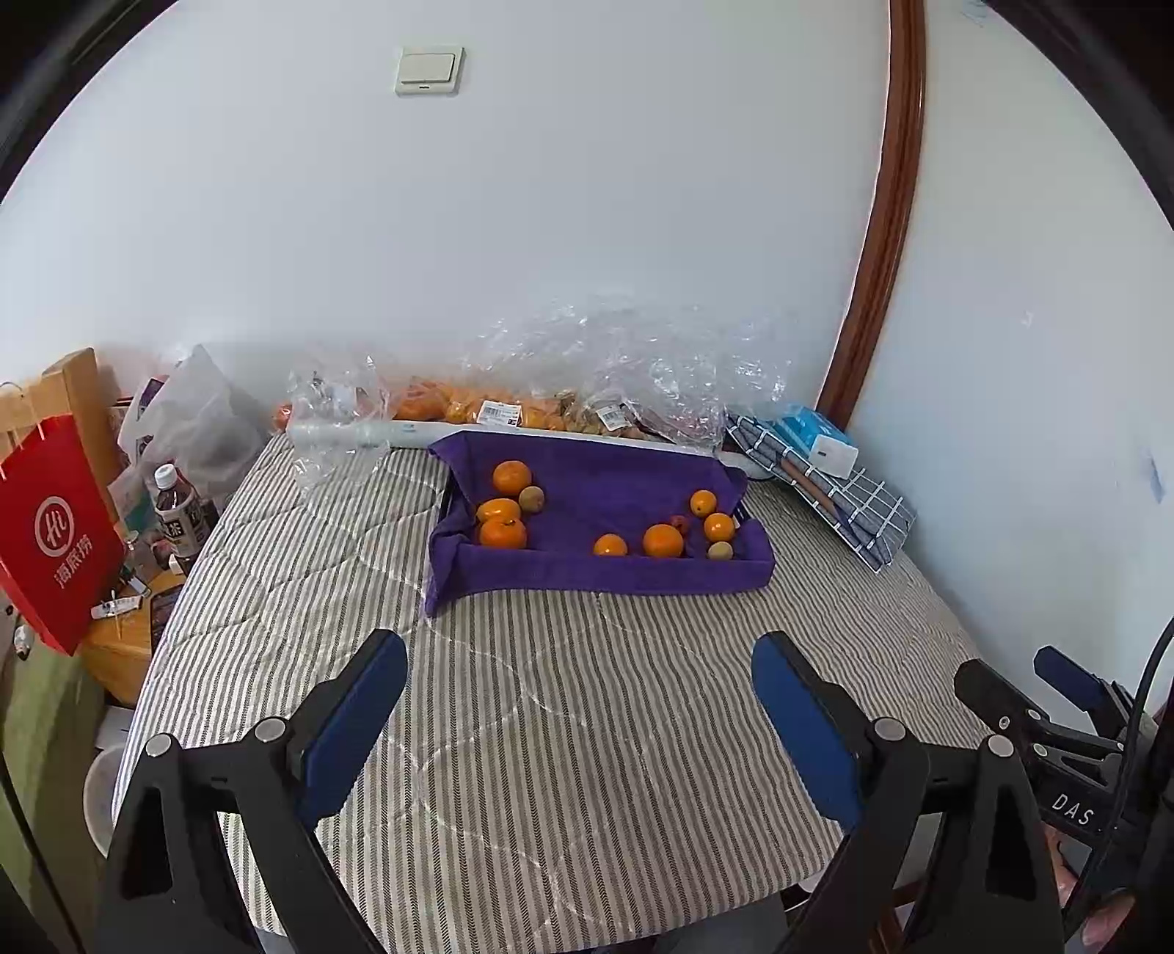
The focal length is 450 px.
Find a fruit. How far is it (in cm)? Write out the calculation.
Position in the image: (507, 533)
Opposite edges: (478, 534), (527, 534)
Apparent size = 527 - 478 = 49 px
Actual size: about 4.4 cm
Distance from the camera = focal length * actual size / apparent size = 450 * 4.4 / 49 = 40.4 cm
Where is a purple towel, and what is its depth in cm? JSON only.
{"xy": [609, 498], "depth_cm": 51.0}
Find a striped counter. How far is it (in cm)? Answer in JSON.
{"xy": [557, 734], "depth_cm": 28.3}
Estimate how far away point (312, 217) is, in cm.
45.7
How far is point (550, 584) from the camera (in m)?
0.391
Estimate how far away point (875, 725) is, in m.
0.068
